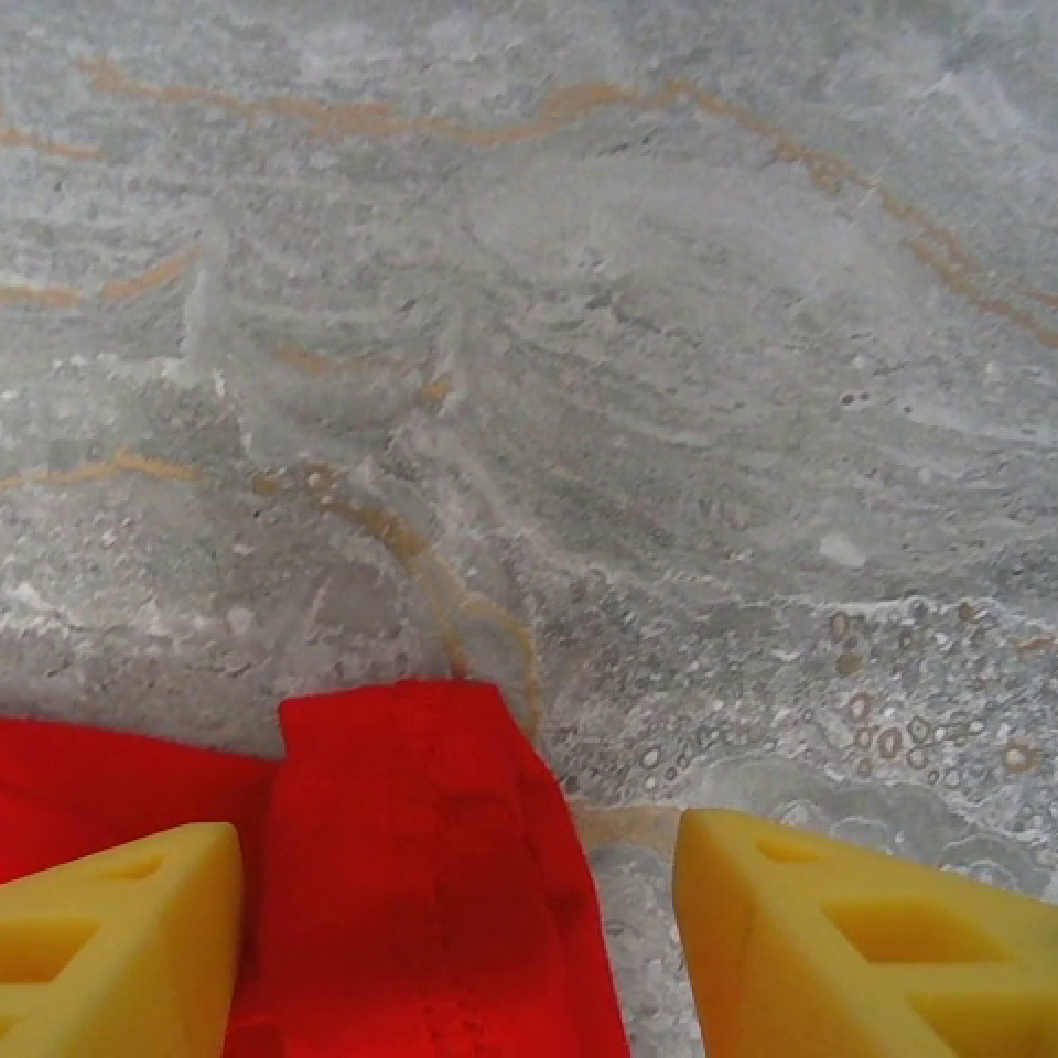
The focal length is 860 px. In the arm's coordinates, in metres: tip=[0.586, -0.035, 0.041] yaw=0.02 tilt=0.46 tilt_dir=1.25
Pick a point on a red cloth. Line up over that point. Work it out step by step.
Red cloth: at (424, 902)
Where the gripper would land: (456, 853)
Offset right in the image ≈ -0.003 m
Offset up in the image ≈ -0.005 m
Image right, in the arm's axes = (cos(yaw), sin(yaw)) = (cos(0.02), sin(0.02)) = (1.000, 0.020)
Image up, in the arm's axes = (-sin(yaw), cos(yaw)) = (-0.020, 1.000)
Move = offset right * image right + offset up * image up = -0.003 * (1.000, 0.020) + (-0.005) * (-0.020, 1.000) = (-0.003, -0.005) m
New position = tip + move = (0.586, -0.035) + (-0.003, -0.005) = (0.583, -0.040) m
Distance to move = sqrt((-0.003)^2 + (-0.005)^2) = 0.006 m
Lined up before moving (within 0.02 m)? 0.006 < 0.02, so yes
